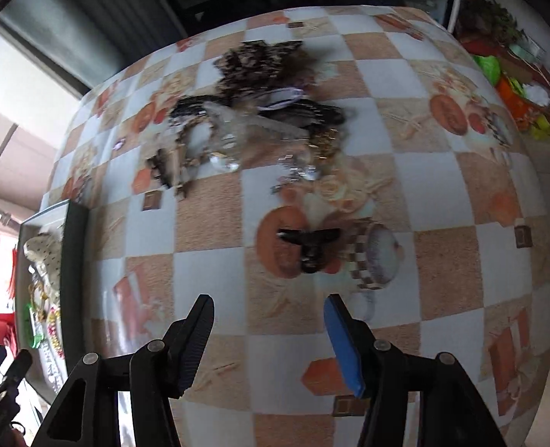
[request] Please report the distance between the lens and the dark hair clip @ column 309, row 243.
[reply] 152 millimetres
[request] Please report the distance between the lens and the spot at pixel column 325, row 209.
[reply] 173 millimetres
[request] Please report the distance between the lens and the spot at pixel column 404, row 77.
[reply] 190 millimetres
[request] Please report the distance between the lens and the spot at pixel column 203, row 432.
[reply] 139 millimetres
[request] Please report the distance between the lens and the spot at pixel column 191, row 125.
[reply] 224 millimetres
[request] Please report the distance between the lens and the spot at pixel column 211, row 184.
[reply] 200 millimetres
